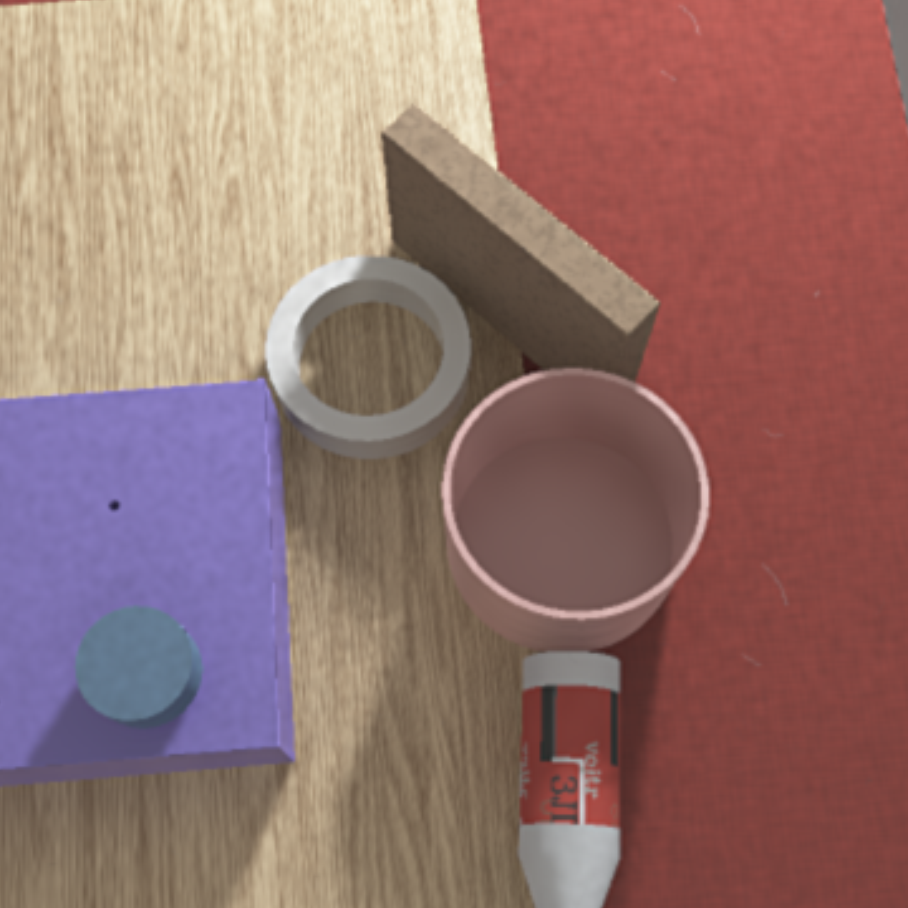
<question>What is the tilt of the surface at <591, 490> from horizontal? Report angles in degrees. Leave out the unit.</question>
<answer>0</answer>
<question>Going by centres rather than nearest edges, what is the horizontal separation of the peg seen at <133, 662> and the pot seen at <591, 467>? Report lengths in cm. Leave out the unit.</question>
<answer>20.4</answer>
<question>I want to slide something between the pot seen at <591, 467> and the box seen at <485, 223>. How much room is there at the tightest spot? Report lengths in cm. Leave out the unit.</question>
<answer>1.0</answer>
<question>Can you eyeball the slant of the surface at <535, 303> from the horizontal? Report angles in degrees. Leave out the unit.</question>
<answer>90</answer>
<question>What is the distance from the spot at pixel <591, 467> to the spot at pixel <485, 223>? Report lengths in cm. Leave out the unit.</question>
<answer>13.4</answer>
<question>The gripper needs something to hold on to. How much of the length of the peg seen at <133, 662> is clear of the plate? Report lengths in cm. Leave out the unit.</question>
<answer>2.2</answer>
